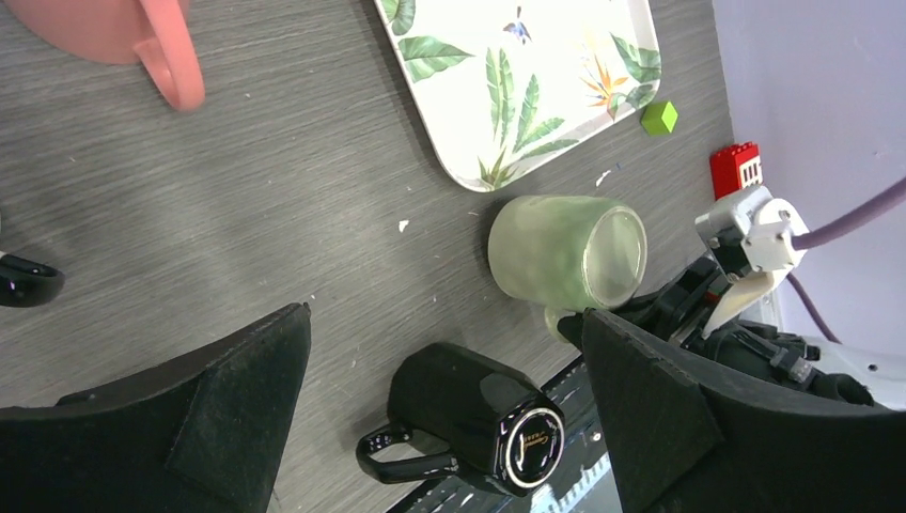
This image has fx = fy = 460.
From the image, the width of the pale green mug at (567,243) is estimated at 82 mm.
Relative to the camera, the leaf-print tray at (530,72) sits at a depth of 400 mm.
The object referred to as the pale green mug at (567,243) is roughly 116 mm long.
